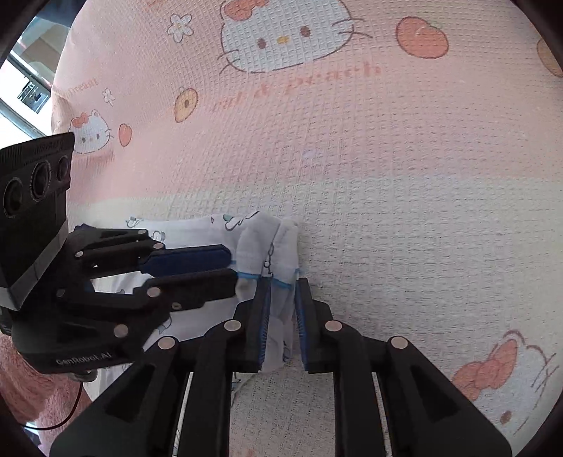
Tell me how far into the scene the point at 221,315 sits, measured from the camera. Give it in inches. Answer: 5.1 inches
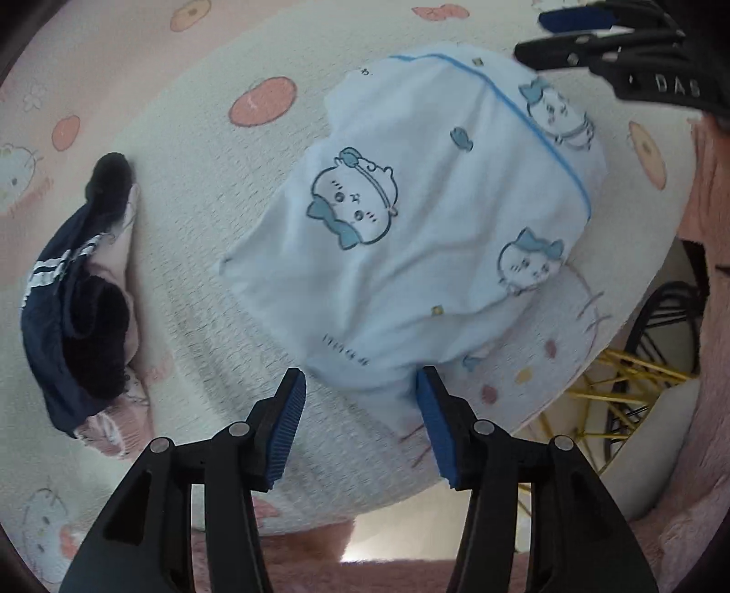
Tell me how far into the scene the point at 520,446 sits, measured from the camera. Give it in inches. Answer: 2.5 inches
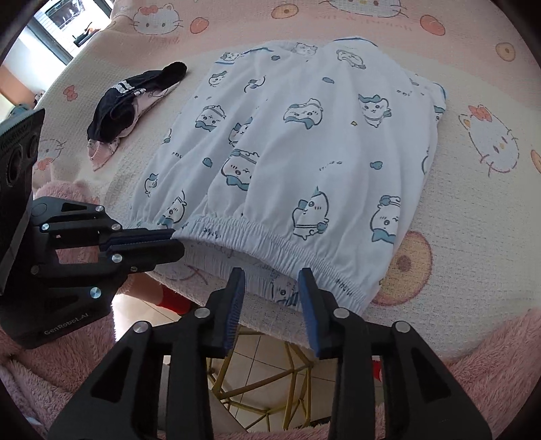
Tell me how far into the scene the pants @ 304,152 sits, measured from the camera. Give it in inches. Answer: 7.2 inches
